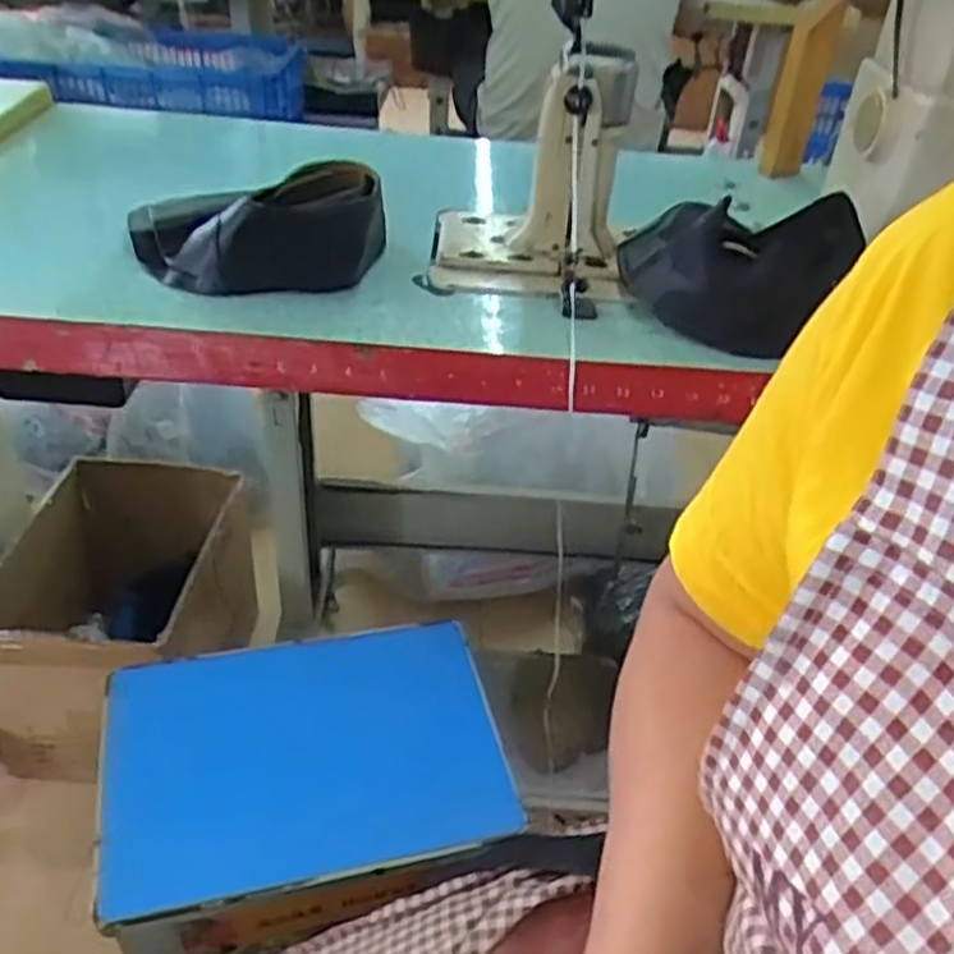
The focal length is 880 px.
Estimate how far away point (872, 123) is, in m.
0.71
